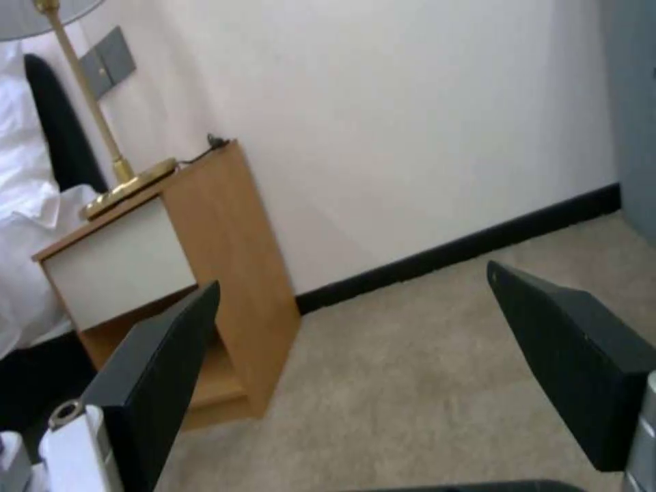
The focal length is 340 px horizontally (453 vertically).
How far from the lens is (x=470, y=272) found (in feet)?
2.70

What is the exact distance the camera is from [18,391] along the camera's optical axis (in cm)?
73.8

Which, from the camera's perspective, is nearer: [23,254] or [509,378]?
[509,378]

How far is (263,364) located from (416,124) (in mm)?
562

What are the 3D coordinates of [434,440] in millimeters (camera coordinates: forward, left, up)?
(531, -170, -235)

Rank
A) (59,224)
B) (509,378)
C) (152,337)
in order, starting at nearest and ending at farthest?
1. (152,337)
2. (509,378)
3. (59,224)

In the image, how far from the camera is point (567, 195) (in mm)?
777

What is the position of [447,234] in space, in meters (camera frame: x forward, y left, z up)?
(0.868, -0.308, 0.014)

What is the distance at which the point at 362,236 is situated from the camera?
3.024 ft

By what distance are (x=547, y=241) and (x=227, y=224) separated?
745 mm

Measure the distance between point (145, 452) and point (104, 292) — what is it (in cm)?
79.1

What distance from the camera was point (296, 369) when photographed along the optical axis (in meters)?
0.84

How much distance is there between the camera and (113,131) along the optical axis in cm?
100.0

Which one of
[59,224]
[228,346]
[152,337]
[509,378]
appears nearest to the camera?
[152,337]

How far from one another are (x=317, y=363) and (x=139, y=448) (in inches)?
29.90

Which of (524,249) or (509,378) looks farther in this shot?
(524,249)

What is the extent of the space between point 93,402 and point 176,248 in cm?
62.6

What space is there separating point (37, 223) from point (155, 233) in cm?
43.5

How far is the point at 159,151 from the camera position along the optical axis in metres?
0.99

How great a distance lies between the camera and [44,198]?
34.28 inches

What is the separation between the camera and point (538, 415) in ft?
1.60

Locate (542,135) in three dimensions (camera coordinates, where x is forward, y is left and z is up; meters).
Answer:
(0.749, -0.481, 0.178)
